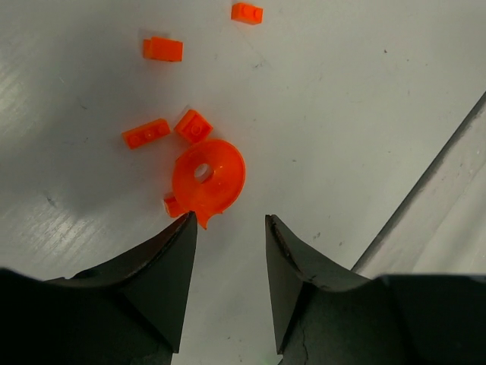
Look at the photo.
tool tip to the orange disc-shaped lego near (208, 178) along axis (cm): 4.0
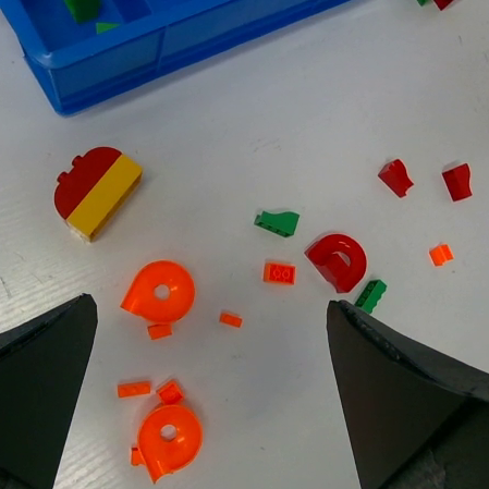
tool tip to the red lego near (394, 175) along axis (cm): 22.8
